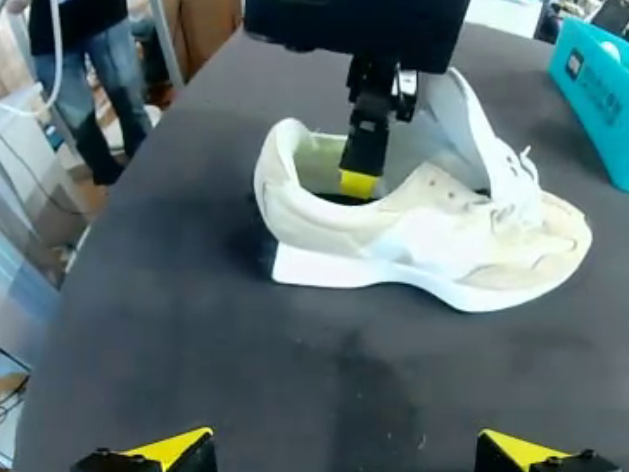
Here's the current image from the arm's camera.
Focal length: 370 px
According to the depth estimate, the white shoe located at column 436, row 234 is 23.8 cm from the camera.
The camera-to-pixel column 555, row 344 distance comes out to 24.9 cm.
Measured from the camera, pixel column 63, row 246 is 120.2 cm away.
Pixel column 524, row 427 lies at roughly 21.1 cm from the camera.
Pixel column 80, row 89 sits 102.3 cm from the camera.
